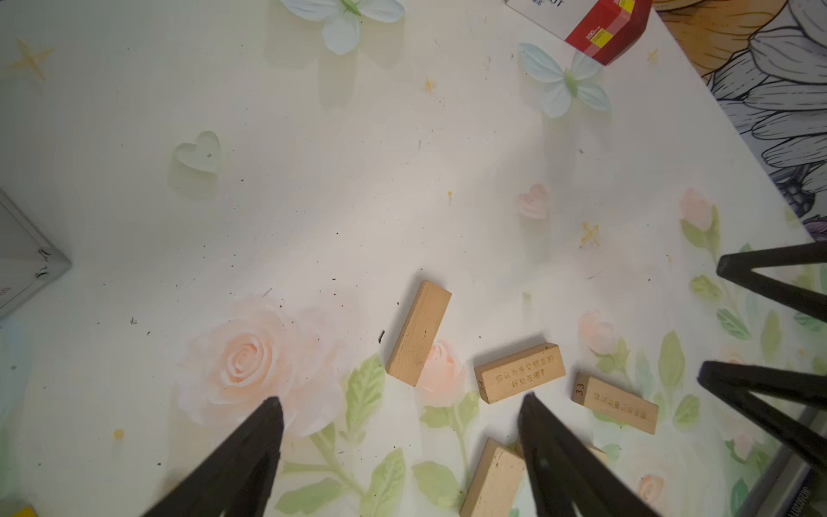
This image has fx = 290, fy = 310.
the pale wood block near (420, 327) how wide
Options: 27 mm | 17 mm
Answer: 27 mm
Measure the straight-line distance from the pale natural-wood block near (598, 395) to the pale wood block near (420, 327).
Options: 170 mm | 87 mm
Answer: 170 mm
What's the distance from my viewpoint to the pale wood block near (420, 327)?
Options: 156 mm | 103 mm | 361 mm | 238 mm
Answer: 238 mm
